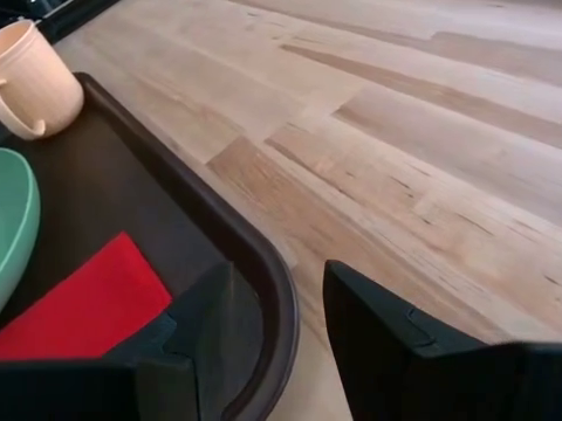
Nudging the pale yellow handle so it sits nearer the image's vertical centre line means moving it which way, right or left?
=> Right.
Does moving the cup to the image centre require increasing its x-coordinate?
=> Yes.
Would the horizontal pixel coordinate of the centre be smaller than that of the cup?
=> No.
